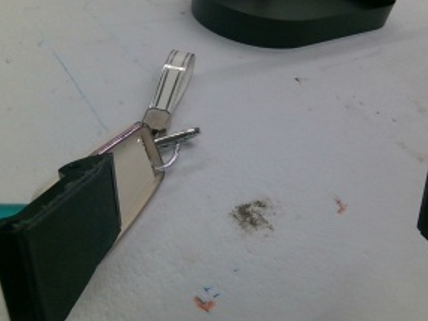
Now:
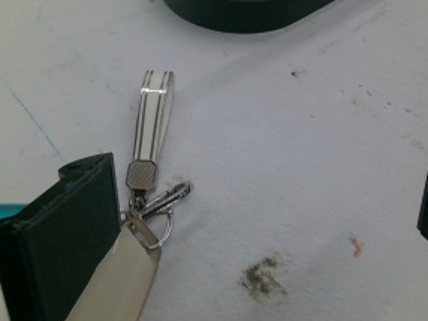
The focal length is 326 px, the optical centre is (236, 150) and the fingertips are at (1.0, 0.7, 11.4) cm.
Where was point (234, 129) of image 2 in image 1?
[240, 107]
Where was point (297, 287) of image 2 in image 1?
[283, 226]
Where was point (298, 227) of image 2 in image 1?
[289, 183]
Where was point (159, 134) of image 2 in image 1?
[175, 96]
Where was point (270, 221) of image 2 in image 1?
[264, 174]
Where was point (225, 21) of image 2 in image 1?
[242, 33]
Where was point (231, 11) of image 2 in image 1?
[249, 24]
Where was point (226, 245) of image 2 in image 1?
[223, 184]
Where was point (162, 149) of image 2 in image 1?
[176, 107]
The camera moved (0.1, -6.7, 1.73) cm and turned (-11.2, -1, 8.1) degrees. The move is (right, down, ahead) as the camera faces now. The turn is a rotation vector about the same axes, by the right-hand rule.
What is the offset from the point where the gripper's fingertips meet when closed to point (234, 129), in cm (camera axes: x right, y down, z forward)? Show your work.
Same point in image 1: (240, 107)
Lens distortion: small
Without the rotation = (240, 107) rotated by (11.2, 1, -8.1) degrees = (235, 39)
Shift in y = 39 − 129 = -90 px
Pixels from centre = 39 − 150 = -111 px
Depth = (focal length × move down − pixels from centre × move ahead) / shift = (326 × (-6.7) − (-111) × 1.73) / (-90) = (-2184.2 − (-192.03)) / (-90) = -1992.17 / (-90) = 22.1 cm
Right of the camera = (x − centre x) × depth / focal length = (234 − 236) × 22.1 / 326 = -0.1 cm
Down from the camera = (y − centre y) × depth / focal length = (129 − 150) × 22.1 / 326 = -1.4 cm
Offset = (right, down, depth) − fingertips = (-0.1, -1.4, 22.1) − (1.0, 0.7, 11.4) = (-1.1, -2.1, 10.7) cm
Between the fingers? no
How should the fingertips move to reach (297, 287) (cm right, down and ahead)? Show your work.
Same point in image 1: (283, 226)
Lens distortion: small
Without the rotation = (283, 226) rotated by (11.2, 1, -8.1) degrees = (293, 154)
Shift in y = 154 − 287 = -133 px
Pixels from centre = 154 − 150 = 4 px
Depth = (focal length × move down − pixels from centre × move ahead) / shift = (326 × (-6.7) − 4 × 1.73) / (-133) = (-2184.2 − 6.92) / (-133) = -2191.12 / (-133) = 16.5 cm
Right of the camera = (x − centre x) × depth / focal length = (297 − 236) × 16.5 / 326 = 3.1 cm
Down from the camera = (y − centre y) × depth / focal length = (287 − 150) × 16.5 / 326 = 6.9 cm
Offset = (right, down, depth) − fingertips = (3.1, 6.9, 16.5) − (1.0, 0.7, 11.4) = (2.1, 6.2, 5.1) cm
Between the fingers? no
